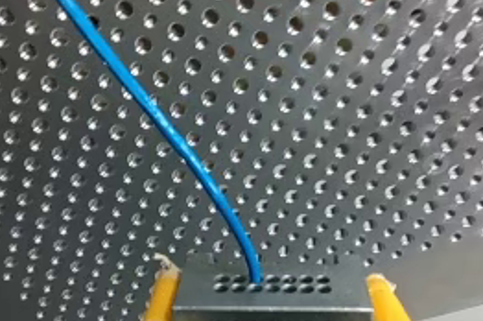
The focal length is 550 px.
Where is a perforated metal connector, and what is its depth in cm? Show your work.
Position in the image: (299, 310)
Endpoints: (176, 303), (369, 303)
Size in pixels = 369 − 176 = 193 px
Actual size ≈ 4.0 cm
Distance from the camera = focal length × actual size ÷ size in pixels = 550 × 4.0 ÷ 193 = 11.4 cm
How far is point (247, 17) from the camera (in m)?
0.292
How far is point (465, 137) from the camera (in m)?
0.330
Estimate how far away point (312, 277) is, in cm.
12.2
